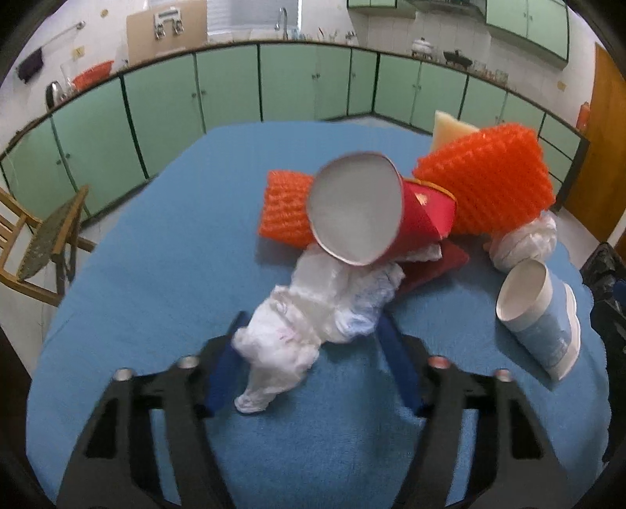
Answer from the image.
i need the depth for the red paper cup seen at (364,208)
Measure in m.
About 0.099 m.
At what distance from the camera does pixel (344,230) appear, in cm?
Approximately 10.3 cm.
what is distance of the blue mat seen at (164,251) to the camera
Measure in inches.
Looks like 6.6 in.
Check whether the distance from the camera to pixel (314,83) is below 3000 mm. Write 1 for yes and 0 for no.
1
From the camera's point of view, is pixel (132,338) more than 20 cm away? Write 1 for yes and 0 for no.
0
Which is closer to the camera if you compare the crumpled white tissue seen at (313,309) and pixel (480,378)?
Pixel (480,378) is in front.
